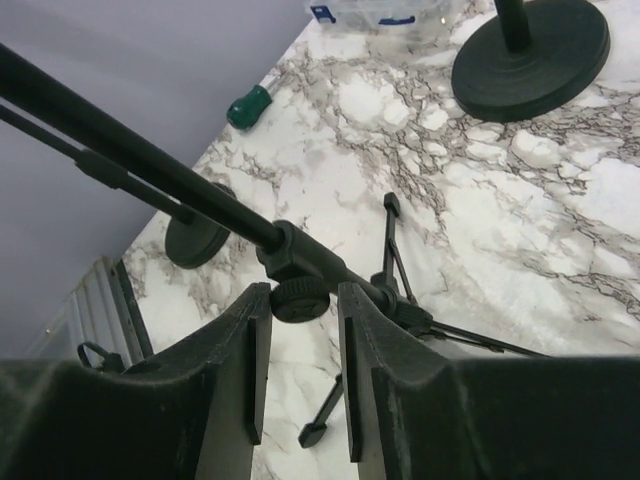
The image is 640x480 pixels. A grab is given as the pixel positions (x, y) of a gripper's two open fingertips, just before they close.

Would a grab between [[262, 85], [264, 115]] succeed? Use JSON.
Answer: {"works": false, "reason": "slips"}

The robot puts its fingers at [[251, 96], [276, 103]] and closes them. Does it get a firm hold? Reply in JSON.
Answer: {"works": true}

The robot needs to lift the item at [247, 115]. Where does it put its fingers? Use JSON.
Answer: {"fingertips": [[234, 139], [274, 87]]}

